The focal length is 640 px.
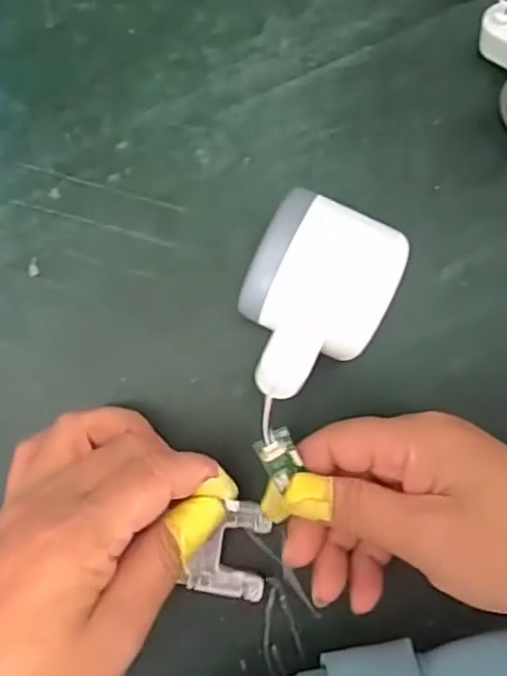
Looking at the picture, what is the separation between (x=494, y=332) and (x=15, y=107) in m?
0.252

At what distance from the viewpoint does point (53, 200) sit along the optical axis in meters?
0.305

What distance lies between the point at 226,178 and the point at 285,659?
0.734ft

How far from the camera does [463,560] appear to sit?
223 mm

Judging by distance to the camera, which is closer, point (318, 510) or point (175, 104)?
point (318, 510)

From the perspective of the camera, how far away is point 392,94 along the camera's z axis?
11.78 inches

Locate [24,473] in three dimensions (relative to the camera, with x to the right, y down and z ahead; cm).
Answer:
(-9.2, 5.4, 25.8)

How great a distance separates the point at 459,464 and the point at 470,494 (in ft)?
0.035

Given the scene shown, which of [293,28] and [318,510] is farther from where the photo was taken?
[293,28]

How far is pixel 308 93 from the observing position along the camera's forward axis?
0.988 ft

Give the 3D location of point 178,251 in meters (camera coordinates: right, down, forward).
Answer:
(-0.035, -0.041, 0.299)

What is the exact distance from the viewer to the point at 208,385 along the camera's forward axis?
0.297 m

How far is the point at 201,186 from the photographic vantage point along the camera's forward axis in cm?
30.2

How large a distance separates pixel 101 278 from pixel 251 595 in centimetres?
15.9

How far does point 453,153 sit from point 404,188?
28 mm

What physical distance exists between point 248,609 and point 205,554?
32mm

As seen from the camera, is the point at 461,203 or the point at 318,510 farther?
the point at 461,203

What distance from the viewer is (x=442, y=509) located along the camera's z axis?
0.225 metres

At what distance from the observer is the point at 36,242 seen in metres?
0.304

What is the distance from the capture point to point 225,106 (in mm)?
304

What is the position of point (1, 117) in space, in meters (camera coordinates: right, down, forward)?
(-0.121, -0.107, 0.308)
